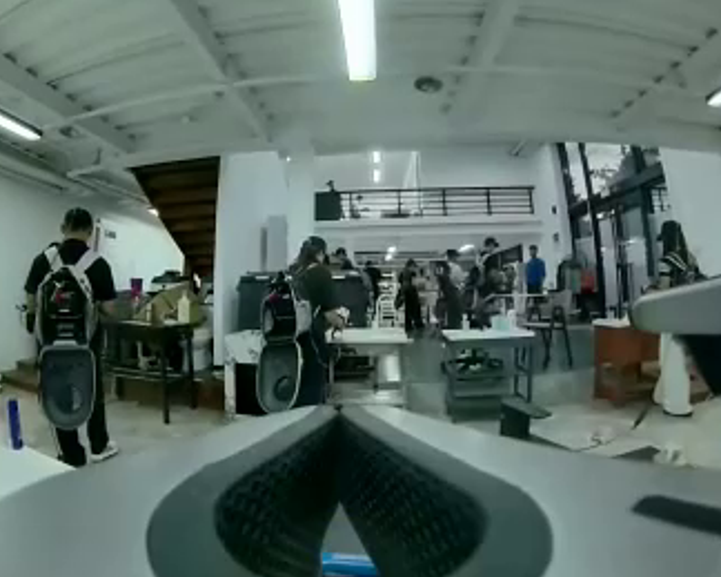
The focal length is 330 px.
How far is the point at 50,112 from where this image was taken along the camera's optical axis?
1971mm

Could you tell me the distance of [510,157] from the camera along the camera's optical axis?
15.848 feet

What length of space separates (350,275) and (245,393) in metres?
1.467

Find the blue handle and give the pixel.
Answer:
(348, 573)

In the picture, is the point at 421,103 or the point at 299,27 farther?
the point at 421,103

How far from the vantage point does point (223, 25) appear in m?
1.698

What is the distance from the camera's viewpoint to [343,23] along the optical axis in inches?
57.49

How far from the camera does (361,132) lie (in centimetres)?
303.3

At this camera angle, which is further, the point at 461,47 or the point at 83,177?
the point at 83,177

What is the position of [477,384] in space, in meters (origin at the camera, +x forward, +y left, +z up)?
(2.987, -1.063, -0.882)

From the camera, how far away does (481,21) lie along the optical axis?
5.764 feet

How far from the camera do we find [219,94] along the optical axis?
249.3cm

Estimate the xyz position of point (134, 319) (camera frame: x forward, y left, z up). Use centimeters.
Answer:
(302.9, 229.6, -36.7)

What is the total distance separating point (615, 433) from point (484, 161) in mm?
4042

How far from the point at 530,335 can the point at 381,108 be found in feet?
7.991

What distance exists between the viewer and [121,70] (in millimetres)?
1919

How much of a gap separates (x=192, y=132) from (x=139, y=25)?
146.4 centimetres

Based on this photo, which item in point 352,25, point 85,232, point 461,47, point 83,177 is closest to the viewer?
point 352,25
